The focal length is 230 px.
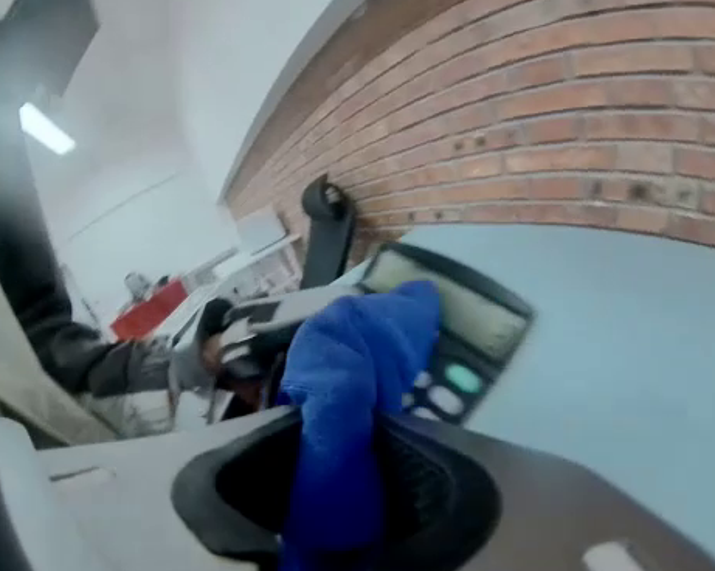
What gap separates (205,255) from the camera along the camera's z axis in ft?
10.21

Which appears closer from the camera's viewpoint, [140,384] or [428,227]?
[140,384]

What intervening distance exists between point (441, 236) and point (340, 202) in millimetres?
424

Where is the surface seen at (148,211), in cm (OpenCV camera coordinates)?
(-300.1, -110.0, 260.2)

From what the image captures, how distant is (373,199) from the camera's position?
0.88m

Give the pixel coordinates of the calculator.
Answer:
[470,320]

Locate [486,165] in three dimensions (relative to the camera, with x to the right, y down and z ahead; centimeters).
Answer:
(31.7, -29.4, 50.8)

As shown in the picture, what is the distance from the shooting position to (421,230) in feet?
2.36

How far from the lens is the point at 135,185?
7.915ft

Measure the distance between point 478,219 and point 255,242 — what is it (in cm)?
142.3

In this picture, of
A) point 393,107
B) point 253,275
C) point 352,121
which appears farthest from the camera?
point 253,275

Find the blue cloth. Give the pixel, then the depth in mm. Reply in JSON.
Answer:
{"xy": [349, 393], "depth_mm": 89}

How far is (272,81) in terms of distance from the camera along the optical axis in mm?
709

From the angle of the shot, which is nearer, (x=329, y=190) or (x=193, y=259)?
(x=329, y=190)

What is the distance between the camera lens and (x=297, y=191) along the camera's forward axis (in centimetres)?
131.3

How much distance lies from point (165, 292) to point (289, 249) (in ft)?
7.53

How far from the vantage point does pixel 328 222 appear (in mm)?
933

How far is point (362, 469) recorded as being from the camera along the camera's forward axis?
0.08 meters

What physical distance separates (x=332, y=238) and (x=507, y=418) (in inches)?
31.02
